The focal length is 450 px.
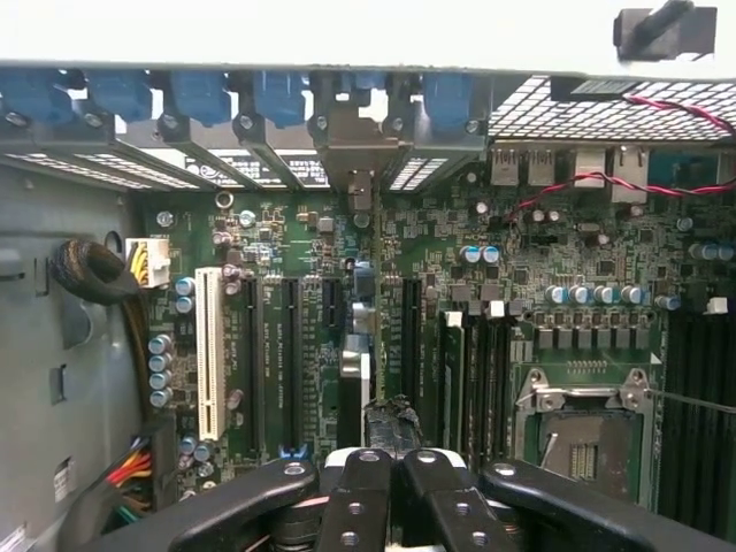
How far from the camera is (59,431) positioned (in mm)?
175

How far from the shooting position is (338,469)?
0.107 metres

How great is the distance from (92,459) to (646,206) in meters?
0.295

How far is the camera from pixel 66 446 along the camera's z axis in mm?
179

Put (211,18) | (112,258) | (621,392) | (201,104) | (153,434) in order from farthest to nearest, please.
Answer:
(621,392) > (153,434) > (112,258) > (201,104) > (211,18)

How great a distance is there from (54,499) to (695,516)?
12.35 inches

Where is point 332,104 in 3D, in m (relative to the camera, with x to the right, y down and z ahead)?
(-0.009, -0.047, 0.119)

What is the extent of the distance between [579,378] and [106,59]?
24.5cm

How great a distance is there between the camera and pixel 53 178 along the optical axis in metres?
0.169

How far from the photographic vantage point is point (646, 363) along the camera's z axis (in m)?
0.242

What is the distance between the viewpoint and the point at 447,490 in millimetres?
94

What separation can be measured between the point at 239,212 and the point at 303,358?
0.269 feet

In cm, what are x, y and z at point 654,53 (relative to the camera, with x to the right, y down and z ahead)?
(5.4, -4.3, 8.4)

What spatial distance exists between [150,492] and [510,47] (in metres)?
0.237

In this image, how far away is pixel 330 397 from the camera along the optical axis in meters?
0.239

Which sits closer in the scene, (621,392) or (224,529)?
(224,529)

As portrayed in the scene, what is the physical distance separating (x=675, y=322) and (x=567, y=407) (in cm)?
7.4

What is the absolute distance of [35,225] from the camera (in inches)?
6.33

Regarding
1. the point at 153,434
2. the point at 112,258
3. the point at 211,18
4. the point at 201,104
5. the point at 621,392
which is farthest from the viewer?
the point at 621,392

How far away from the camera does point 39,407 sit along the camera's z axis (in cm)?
16.5

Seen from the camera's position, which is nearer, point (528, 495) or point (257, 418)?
point (528, 495)

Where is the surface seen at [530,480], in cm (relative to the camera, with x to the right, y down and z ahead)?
(3.6, 4.3, 9.8)

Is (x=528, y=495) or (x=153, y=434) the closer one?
(x=528, y=495)
